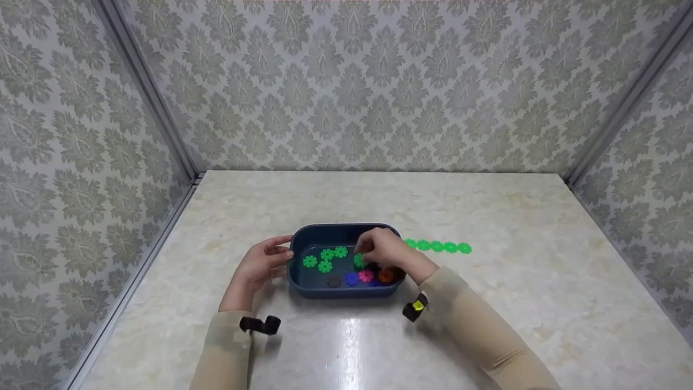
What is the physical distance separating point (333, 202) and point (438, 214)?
28.5 centimetres

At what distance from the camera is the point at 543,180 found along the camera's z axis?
87.7 cm

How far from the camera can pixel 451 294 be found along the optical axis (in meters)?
0.473

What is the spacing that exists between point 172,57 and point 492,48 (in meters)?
0.743

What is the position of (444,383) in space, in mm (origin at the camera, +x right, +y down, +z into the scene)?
(159, 325, 491)

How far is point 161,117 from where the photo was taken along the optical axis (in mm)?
758

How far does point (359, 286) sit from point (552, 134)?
0.687 metres

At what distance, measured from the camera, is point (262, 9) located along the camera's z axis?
60.1 centimetres

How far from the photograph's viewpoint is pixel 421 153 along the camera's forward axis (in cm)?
85.2

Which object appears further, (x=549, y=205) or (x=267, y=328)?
(x=549, y=205)

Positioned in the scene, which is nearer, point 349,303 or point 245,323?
point 245,323

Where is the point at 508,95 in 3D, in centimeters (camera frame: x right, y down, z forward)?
(39.7, -25.2, 72.4)

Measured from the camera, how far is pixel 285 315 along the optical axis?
571 mm

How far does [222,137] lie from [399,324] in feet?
2.248

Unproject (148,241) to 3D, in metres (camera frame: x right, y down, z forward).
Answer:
(-0.530, 0.121, 0.746)

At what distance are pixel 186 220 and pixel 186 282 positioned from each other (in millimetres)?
198

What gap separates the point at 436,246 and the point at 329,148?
1.348 ft

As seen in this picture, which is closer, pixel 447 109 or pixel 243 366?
pixel 243 366

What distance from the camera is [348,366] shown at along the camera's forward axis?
50.9 centimetres

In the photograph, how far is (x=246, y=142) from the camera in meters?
0.841

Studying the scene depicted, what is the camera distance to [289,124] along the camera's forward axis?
0.793 meters

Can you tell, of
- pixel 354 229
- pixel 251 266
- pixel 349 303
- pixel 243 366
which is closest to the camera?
pixel 243 366

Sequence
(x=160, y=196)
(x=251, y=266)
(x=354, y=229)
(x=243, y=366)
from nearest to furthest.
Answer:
(x=243, y=366), (x=251, y=266), (x=354, y=229), (x=160, y=196)
